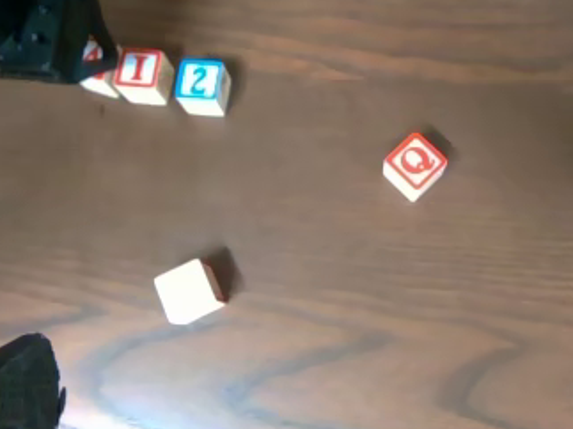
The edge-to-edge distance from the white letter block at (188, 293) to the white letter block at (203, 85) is 10.6 centimetres.
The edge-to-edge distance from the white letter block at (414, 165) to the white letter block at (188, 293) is 12.7 centimetres.
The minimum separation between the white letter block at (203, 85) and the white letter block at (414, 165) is 11.9 centimetres.
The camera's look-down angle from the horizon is 76 deg.
